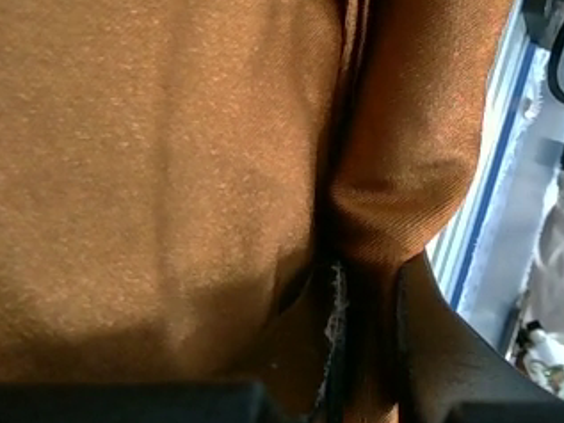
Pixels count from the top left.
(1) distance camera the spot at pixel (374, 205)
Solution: Approximately 12.9 centimeters
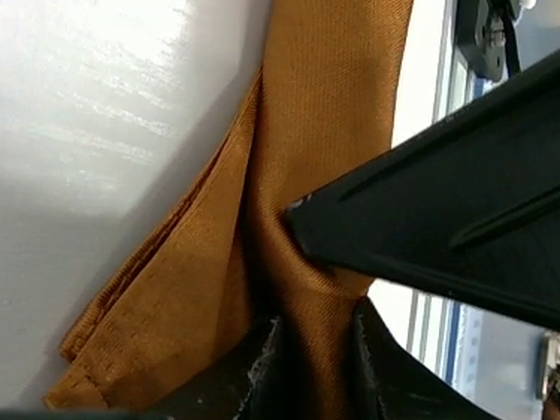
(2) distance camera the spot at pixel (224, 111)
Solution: Approximately 13.1 centimeters
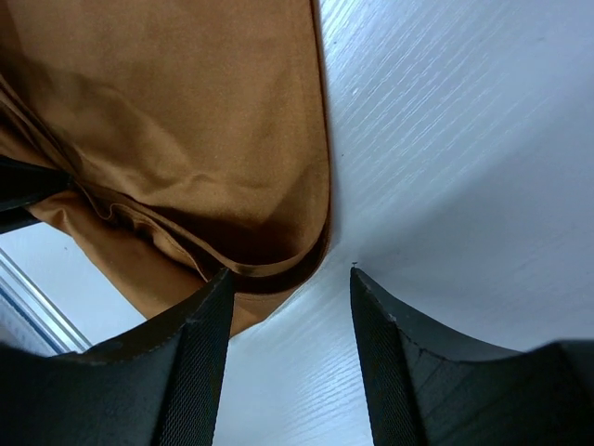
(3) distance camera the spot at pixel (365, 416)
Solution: Approximately 18.9 centimeters
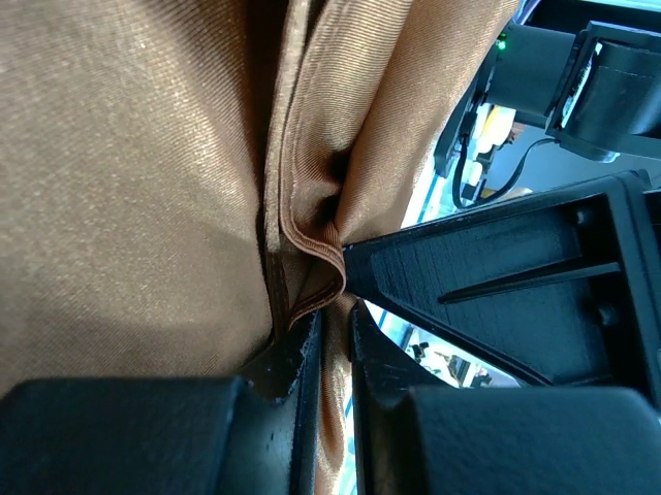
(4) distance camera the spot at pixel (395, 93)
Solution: Approximately 11.3 centimeters
